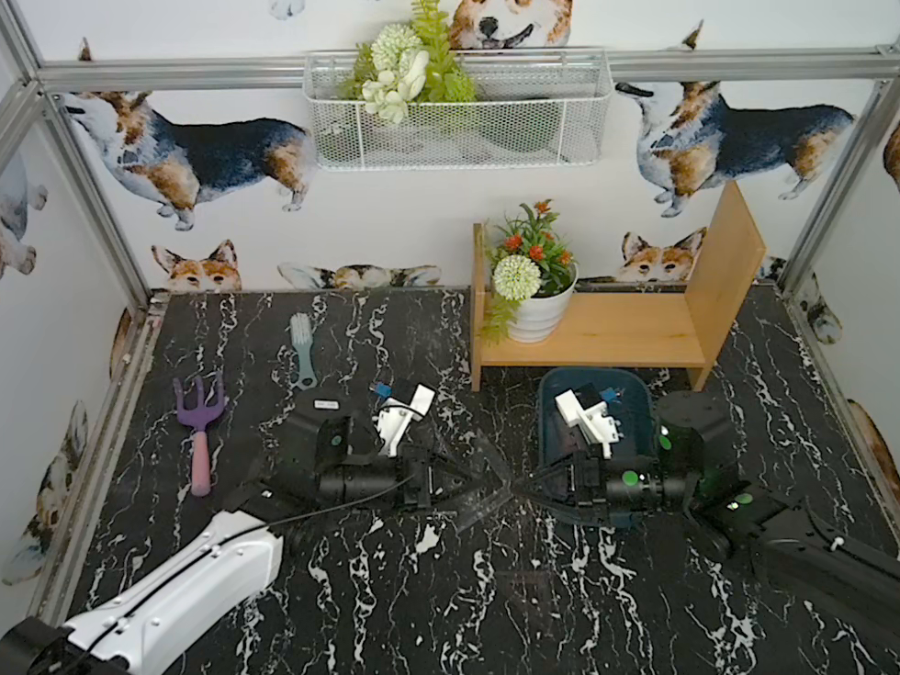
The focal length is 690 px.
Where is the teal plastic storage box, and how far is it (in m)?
(625, 389), 1.019 m
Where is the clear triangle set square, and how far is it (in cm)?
(511, 494), 98.1 cm
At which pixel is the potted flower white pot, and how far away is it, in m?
(534, 275), 0.941 m
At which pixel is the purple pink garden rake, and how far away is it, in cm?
(202, 414), 107.1 cm
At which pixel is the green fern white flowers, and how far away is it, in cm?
(402, 67), 80.4 cm
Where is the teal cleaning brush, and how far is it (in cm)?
(301, 329), 117.4 cm
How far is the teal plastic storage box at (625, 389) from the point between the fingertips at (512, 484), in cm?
34.4
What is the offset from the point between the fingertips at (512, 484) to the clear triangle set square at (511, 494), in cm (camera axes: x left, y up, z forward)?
-2.3, -6.0, 23.1
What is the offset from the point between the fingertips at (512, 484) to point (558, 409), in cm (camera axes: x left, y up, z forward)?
-5.4, 8.0, 2.2
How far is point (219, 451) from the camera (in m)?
1.03
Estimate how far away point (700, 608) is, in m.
0.88
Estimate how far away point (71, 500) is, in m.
1.03
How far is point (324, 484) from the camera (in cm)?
68.1
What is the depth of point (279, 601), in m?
0.89
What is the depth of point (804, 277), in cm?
123.4
